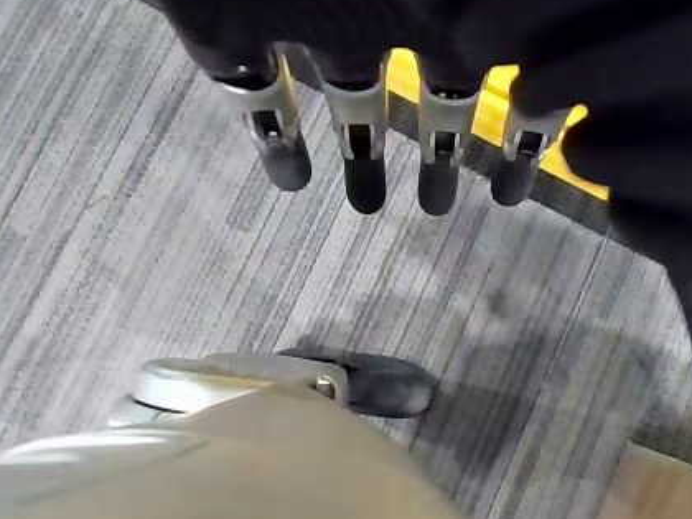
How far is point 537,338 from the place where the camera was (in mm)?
546

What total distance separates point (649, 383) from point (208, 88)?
1.932 ft

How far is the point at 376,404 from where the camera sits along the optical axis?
0.51m

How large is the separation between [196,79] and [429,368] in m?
0.40

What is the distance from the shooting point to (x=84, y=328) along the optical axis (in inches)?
22.43

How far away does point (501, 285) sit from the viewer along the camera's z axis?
55.8 centimetres

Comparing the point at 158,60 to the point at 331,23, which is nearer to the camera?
the point at 331,23

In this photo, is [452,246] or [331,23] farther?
[452,246]

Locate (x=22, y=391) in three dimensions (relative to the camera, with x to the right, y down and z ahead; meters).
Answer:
(-0.326, 0.137, 0.565)

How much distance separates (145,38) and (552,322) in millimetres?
535

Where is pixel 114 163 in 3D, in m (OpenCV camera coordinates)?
(-0.236, -0.096, 0.594)

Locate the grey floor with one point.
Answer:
(79,210)

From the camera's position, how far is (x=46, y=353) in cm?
56.9

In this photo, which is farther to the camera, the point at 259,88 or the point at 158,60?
the point at 158,60

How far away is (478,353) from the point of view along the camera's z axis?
54.6 centimetres

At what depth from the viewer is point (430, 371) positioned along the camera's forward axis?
546mm

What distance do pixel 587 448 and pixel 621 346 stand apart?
0.12m

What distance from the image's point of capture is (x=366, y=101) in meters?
0.16
